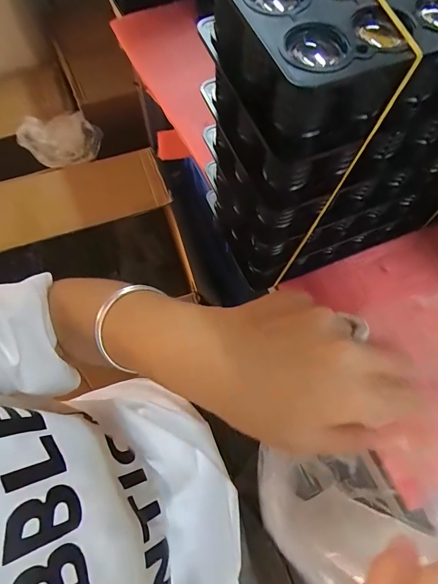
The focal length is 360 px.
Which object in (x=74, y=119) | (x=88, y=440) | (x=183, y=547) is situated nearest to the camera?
(x=88, y=440)

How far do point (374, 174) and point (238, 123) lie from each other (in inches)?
3.11

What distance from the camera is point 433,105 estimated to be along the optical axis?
0.166 meters

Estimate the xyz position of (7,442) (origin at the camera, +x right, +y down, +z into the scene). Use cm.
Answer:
(-13.1, 9.3, 22.4)

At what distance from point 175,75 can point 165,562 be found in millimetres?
624

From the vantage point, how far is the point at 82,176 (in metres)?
0.949

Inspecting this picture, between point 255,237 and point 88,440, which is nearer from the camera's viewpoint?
point 255,237

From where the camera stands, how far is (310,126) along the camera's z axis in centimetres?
14.5

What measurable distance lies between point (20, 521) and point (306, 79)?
26.1 centimetres

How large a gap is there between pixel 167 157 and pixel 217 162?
334 millimetres

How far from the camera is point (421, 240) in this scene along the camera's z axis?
0.291 m

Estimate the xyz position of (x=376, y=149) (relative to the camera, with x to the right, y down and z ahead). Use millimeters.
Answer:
(77, -69, 176)

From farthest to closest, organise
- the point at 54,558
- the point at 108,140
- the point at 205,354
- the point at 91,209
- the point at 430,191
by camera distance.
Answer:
1. the point at 91,209
2. the point at 108,140
3. the point at 430,191
4. the point at 54,558
5. the point at 205,354

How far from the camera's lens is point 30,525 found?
211mm

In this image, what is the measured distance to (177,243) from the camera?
84.1cm

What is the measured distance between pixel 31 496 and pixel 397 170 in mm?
285

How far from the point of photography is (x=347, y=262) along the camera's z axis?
11.28 inches

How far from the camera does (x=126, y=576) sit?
0.249 meters

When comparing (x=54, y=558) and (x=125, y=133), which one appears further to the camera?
(x=125, y=133)

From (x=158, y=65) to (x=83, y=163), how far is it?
17.39 inches

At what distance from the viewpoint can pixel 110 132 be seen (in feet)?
3.144

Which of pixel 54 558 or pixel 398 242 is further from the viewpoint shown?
pixel 398 242

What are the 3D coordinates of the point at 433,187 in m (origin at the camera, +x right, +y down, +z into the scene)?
(0.147, -0.071, 0.247)
